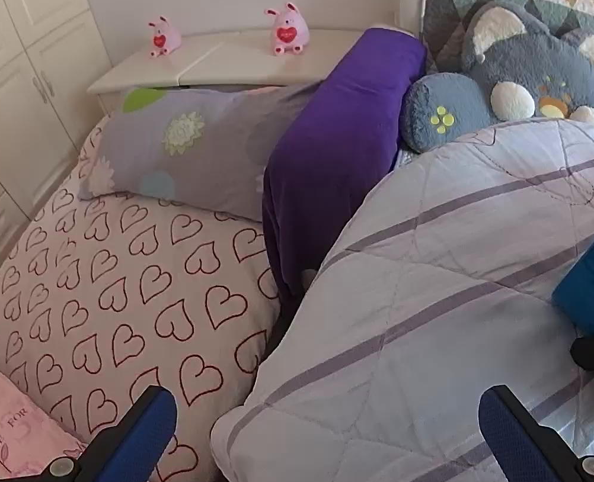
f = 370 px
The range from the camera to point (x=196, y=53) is 1.116 metres.
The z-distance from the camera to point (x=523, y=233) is 0.193 metres.
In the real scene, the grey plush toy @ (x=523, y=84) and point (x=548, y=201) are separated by 0.585 metres, point to point.
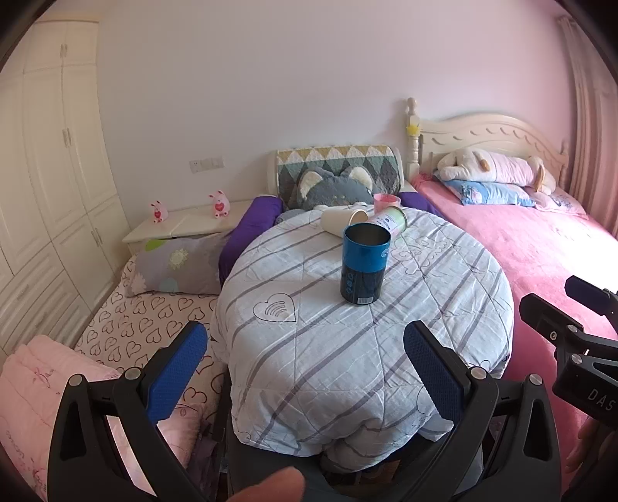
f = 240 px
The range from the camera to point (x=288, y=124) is 1.270 metres.
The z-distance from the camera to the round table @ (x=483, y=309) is 0.293 metres.
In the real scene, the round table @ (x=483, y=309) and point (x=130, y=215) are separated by 2.284 metres, point to point.
